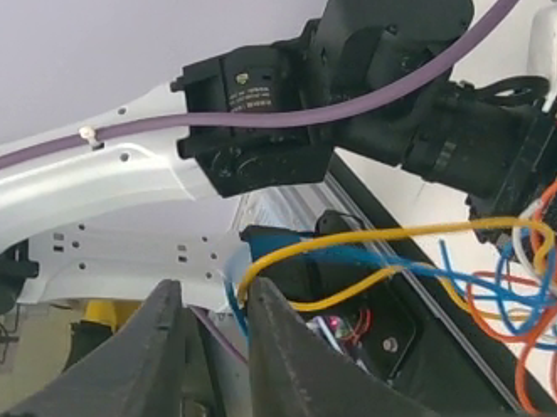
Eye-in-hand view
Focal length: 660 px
which one is more distant the spot at pixel x=243, y=98 or the spot at pixel x=201, y=321
the spot at pixel x=201, y=321

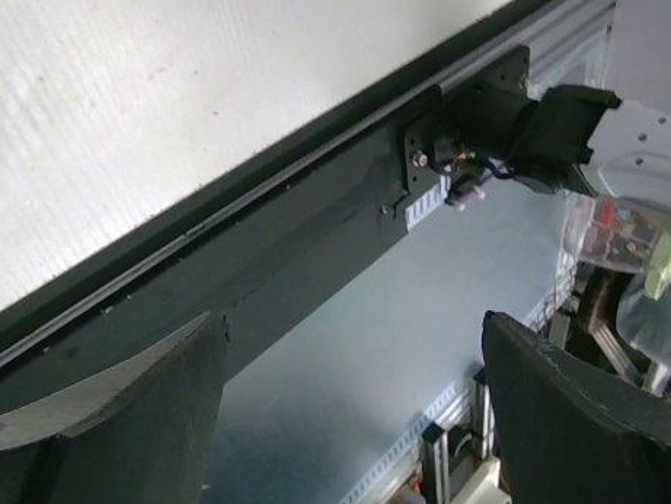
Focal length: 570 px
which one is more distant the spot at pixel x=58, y=345 or the spot at pixel x=572, y=370
the spot at pixel x=58, y=345

